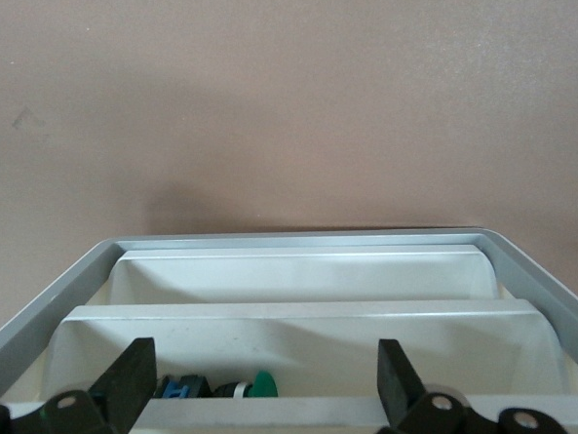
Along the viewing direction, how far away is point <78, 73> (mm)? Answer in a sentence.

From the viewpoint of this photo, point <78, 73> is 257 mm away.

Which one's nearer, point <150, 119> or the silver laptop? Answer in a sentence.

I don't see any silver laptop in this image.

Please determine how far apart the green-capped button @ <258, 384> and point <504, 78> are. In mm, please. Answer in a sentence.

Going straight from the green-capped button @ <258, 384> to point <504, 78> covers 236 mm.

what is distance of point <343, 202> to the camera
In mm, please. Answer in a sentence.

The camera sees point <343, 202> at a depth of 273 mm.

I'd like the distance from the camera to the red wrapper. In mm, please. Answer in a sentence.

This photo doesn't show any red wrapper.

